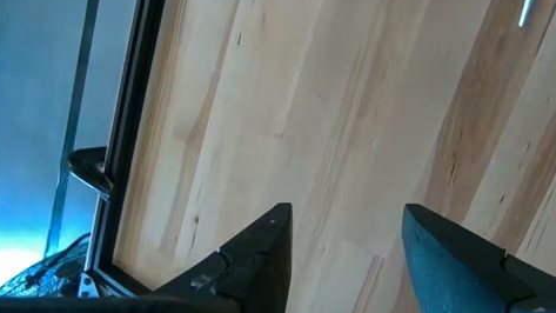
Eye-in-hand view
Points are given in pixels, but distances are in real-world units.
Prompt: Measure the spot at pixel (66, 70) to the spot at pixel (421, 113), straight line.
Response: approximately 1860 millimetres

Prompt: Measure the spot at pixel (300, 232) to the spot at pixel (100, 290), straight line.
Response: approximately 286 millimetres

Prompt: Measure the spot at pixel (54, 148) to the spot at pixel (489, 192), straight line.
Response: approximately 2015 millimetres

Prompt: For this image, determine the depth of the spot at pixel (54, 148).
Response: approximately 1890 millimetres

Prompt: Determine whether the spot at pixel (300, 232) is located at a distance greater than 900 millimetres from the camera.
Response: nope

